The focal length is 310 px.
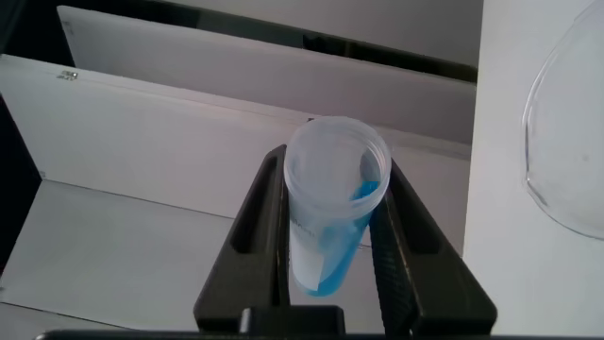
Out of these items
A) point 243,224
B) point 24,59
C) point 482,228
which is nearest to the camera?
point 243,224

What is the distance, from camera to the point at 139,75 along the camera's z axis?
104.3 cm

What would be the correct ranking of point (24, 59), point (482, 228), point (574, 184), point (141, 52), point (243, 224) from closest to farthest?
point (243, 224) < point (574, 184) < point (482, 228) < point (24, 59) < point (141, 52)

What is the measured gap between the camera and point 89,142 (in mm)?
922

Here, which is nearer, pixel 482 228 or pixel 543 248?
pixel 543 248

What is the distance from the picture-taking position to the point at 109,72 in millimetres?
1054

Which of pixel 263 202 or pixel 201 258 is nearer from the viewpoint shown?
pixel 263 202

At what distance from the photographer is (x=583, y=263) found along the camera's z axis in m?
0.186

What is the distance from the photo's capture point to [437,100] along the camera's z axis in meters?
0.984

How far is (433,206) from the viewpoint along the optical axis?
88.0cm

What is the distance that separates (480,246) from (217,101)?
705 millimetres

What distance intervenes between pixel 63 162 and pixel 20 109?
0.633ft

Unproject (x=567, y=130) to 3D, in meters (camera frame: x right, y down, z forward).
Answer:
(0.195, -0.027, 0.217)

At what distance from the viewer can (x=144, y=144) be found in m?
0.901

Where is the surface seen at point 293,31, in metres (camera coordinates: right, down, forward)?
(-0.012, -0.615, 1.363)

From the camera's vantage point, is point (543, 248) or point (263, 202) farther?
point (543, 248)

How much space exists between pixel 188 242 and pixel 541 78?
0.994m

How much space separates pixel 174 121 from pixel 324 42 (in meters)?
0.835

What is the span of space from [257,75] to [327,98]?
243 millimetres

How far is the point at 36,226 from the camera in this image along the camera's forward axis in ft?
3.317

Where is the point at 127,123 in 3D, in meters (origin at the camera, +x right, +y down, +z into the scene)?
(-0.481, -0.130, 0.865)

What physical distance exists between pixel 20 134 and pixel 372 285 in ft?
4.068

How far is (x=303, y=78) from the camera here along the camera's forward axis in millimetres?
991
